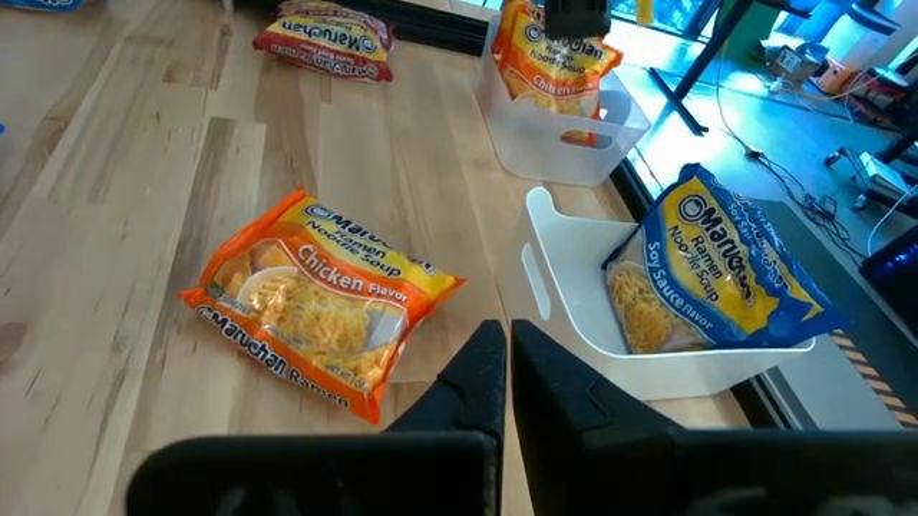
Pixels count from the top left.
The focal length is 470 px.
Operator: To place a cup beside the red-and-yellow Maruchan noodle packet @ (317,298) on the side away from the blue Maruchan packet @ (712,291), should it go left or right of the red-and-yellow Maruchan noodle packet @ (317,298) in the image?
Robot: left
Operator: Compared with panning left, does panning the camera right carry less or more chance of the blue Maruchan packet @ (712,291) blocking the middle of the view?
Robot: more
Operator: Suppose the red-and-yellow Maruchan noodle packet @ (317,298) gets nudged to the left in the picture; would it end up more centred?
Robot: no
